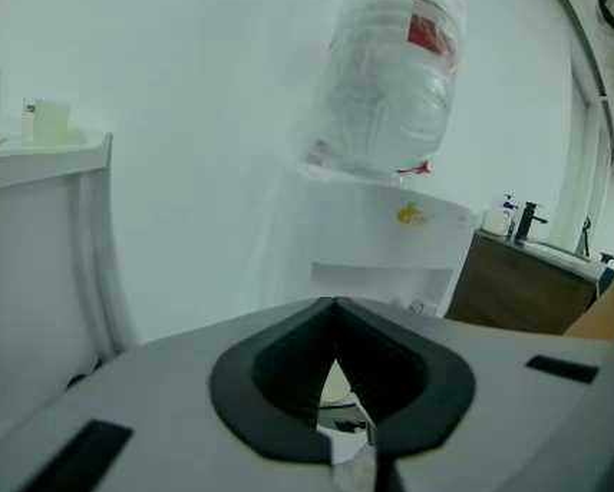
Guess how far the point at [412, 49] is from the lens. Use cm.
20.0 cm
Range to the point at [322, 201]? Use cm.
23.9 cm
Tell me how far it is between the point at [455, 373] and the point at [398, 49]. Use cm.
34.7 cm
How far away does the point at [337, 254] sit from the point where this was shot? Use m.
0.270 m
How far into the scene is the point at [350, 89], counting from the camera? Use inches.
9.4 in
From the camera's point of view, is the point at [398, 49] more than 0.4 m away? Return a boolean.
false
